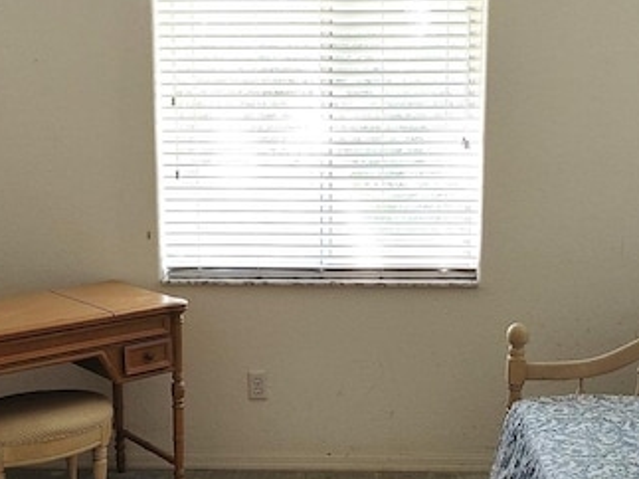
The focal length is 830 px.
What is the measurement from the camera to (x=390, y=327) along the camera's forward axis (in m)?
3.16

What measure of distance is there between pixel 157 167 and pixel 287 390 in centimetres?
98

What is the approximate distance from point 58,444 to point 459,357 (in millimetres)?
1483

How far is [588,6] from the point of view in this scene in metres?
2.96

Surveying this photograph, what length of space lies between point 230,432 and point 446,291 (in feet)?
3.26

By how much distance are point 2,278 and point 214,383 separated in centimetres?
89

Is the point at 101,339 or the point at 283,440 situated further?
the point at 283,440

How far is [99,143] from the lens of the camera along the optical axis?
308 cm

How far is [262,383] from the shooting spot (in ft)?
10.5

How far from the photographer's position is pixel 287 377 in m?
3.19

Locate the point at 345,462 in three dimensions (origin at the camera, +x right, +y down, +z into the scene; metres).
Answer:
(0.10, 0.87, 3.23)

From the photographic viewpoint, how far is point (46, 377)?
3207mm

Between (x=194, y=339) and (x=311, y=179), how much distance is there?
76 cm

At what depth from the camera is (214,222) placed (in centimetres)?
314

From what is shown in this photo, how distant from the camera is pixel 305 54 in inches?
120

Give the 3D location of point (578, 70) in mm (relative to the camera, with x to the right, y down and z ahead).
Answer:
(928, -605, 2990)

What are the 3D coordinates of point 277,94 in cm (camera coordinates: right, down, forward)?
(-15, -53, 306)

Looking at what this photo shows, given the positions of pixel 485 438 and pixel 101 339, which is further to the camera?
pixel 485 438

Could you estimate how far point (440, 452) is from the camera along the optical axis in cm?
321

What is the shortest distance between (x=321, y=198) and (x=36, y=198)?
3.49 ft
